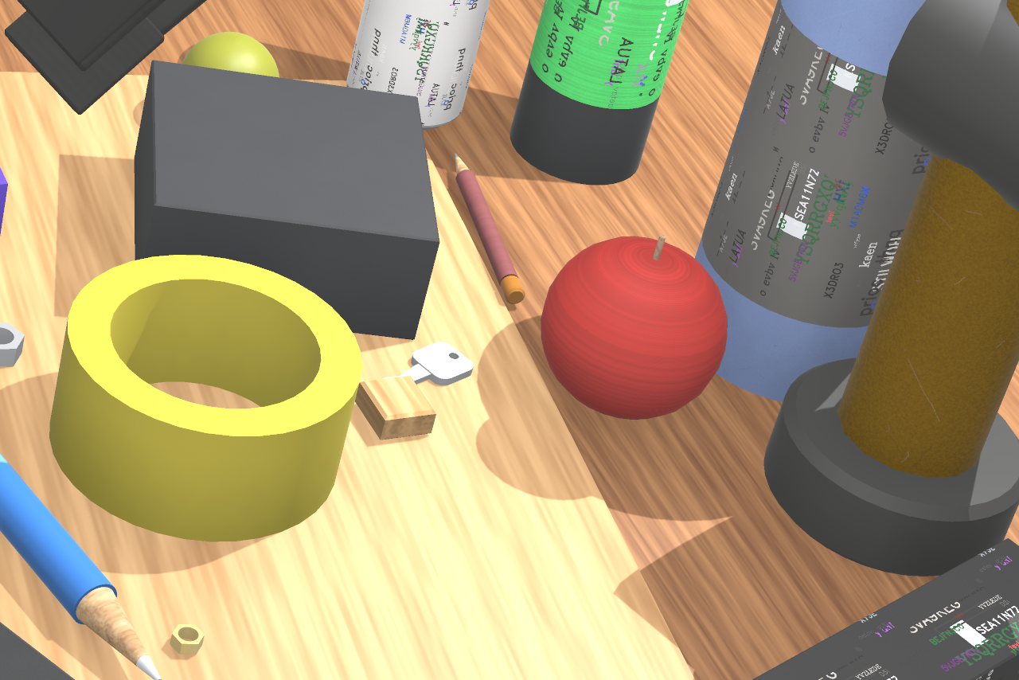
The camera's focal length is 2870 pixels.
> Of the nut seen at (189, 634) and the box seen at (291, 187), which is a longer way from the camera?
box
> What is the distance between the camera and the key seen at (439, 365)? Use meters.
1.118
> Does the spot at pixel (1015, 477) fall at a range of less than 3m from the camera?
Yes.
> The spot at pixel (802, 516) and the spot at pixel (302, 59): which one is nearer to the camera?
spot at pixel (802, 516)
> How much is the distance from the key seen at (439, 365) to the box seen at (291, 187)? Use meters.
0.090
